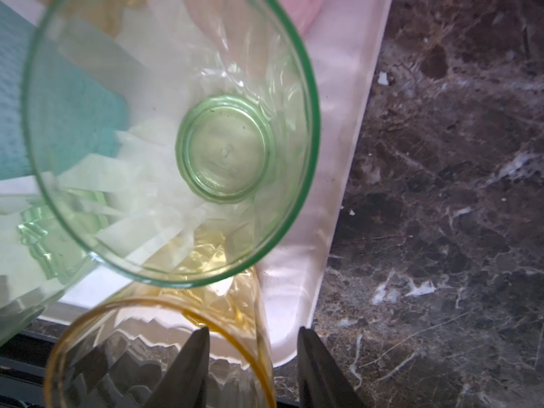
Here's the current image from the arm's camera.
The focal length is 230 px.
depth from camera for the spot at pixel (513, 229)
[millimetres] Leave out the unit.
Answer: 164
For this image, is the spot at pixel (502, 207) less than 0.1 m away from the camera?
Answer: No.
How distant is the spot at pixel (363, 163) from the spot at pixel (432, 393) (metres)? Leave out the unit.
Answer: 0.174
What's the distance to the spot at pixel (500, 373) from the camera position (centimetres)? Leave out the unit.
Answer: 18.0
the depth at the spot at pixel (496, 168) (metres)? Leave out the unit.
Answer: 0.159
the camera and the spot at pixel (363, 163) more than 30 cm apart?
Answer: No.
